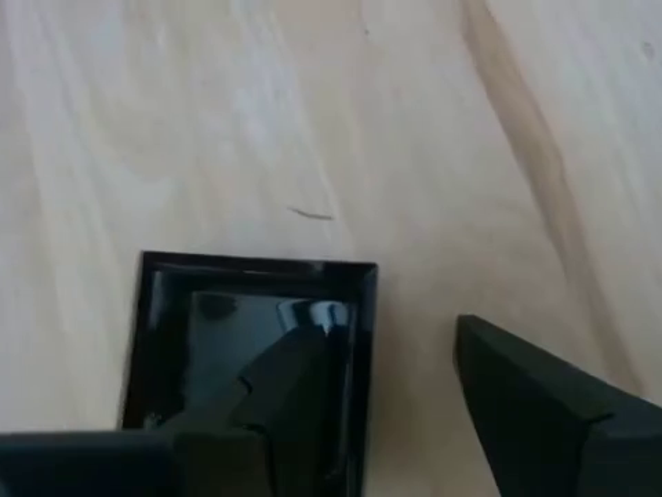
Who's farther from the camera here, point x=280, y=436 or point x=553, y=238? point x=553, y=238
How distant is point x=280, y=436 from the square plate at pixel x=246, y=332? around 0.043 metres
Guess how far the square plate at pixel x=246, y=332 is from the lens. around 0.105 metres
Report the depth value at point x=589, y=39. around 0.107 metres
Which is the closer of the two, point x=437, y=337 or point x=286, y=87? point x=437, y=337
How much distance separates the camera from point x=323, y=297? around 0.103 metres
